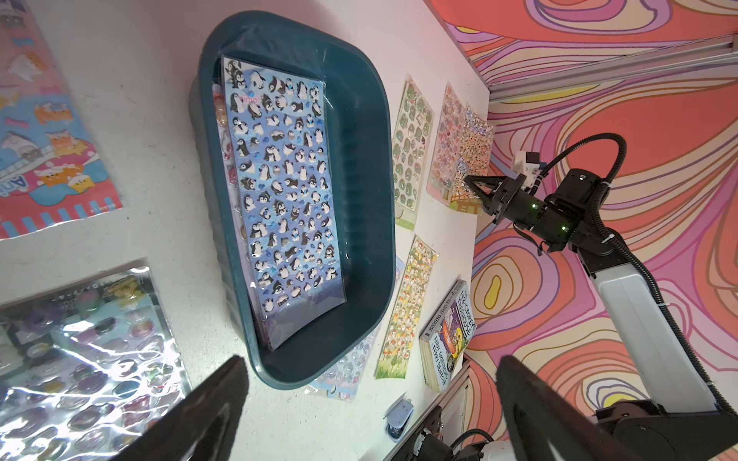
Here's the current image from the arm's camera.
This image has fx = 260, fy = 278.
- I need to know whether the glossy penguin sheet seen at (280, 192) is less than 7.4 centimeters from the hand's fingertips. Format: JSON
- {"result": false}
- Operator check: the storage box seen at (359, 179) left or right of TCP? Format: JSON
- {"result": "left"}
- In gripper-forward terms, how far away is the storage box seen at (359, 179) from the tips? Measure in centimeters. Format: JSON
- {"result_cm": 21.0}
